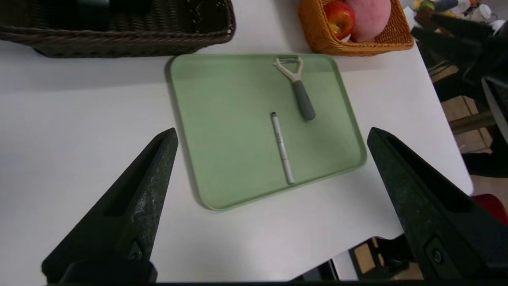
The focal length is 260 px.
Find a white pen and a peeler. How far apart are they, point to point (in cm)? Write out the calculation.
White pen: pixel (276, 123), depth ≈ 47.9 cm
Peeler: pixel (306, 107), depth ≈ 50.3 cm
Offset in the image plane ≈ 7.0 cm
Depth offset = 50.3 - 47.9 = 2.4 cm
Total distance = √(offset in the image plane² + depth offset²) = √(7.0² + 2.4²) = 7.4 cm
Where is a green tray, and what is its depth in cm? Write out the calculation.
Location: (231, 86)
Edge pixels: (246, 54), (287, 189)
Size in pixels = √((287 - 246)² + (189 - 54)²) = 141 px
Physical size ≈ 26.5 cm
Distance from the camera = focal length × physical size / size in pixels = 260 × 26.5 / 141 = 48.9 cm
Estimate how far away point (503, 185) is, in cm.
178.5
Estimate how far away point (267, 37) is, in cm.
53.3
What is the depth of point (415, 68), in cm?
73.6
